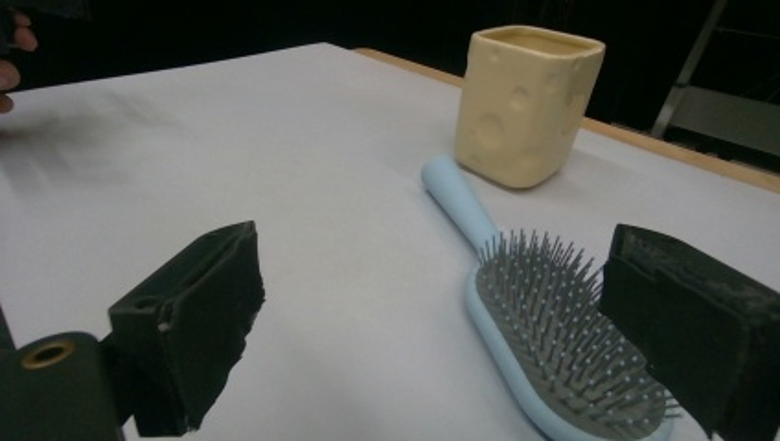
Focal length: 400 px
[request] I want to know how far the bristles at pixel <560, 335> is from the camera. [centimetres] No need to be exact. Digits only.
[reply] 19
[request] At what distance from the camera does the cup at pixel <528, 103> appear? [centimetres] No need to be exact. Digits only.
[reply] 28
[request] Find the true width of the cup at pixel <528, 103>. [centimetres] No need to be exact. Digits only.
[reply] 10
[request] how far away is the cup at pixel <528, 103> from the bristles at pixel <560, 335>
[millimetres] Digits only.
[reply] 170
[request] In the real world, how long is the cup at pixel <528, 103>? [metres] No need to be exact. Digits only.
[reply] 0.14
